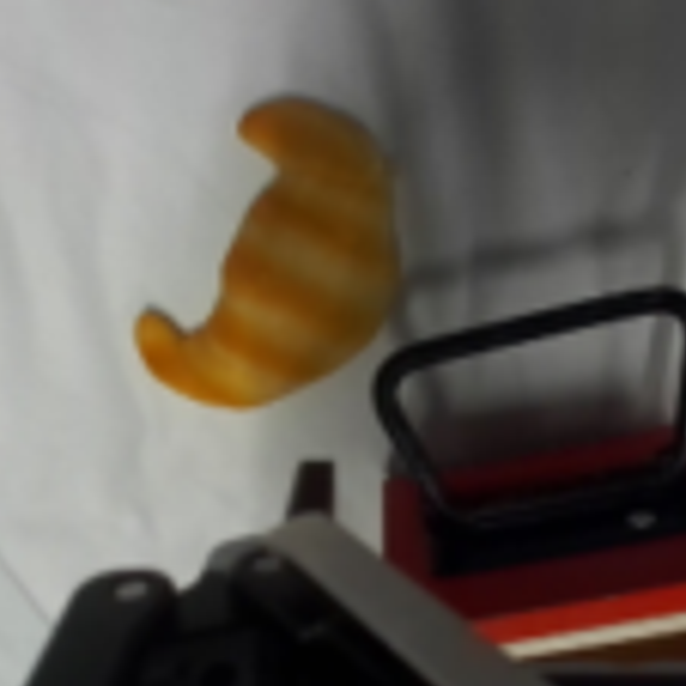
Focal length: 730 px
Q: Point to a yellow croissant-shaped toy.
A: (x=276, y=258)
Q: In this picture, how far from the camera is the surface at (x=628, y=136)? Measure in inches.
A: 9.2 inches or so.
Q: i need the depth for the surface at (x=233, y=288)
Measure in inches.
A: Looks like 9.2 inches.
